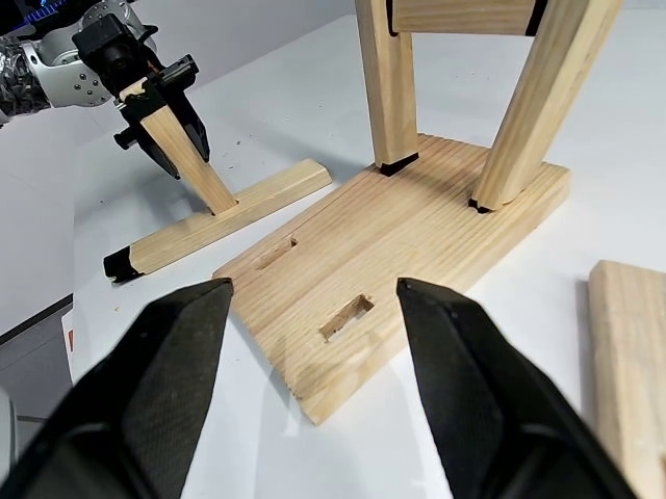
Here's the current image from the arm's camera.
Query: Estimate the true distance between the spot at (x=186, y=448) and the spot at (x=648, y=208). Tell me briefly.
Result: Around 28.2 centimeters, point to point.
Query: How far is the spot at (x=184, y=312) from me, looking through this camera? Answer in a sentence.
Result: I'd estimate 7.2 centimeters.
Query: is the spot at (x=380, y=38) more distant from the lens than the spot at (x=247, y=198)
Answer yes or no.
Result: no
